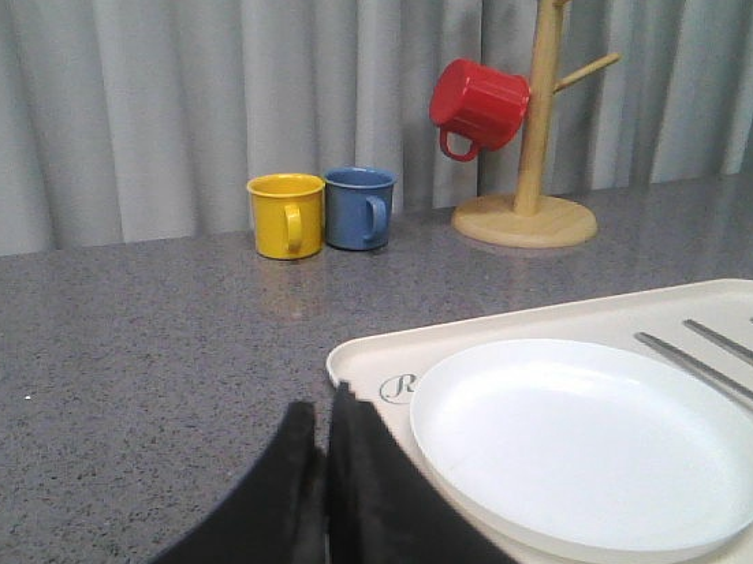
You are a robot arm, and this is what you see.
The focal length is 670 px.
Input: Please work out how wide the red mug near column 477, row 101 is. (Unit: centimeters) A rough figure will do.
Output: Around 9 centimeters.
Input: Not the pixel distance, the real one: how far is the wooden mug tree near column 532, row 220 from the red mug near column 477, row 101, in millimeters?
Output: Around 151 millimeters.
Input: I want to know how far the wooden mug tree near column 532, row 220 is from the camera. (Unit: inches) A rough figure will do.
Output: Around 28 inches.
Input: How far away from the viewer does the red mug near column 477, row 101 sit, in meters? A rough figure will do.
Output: Around 0.62 meters.
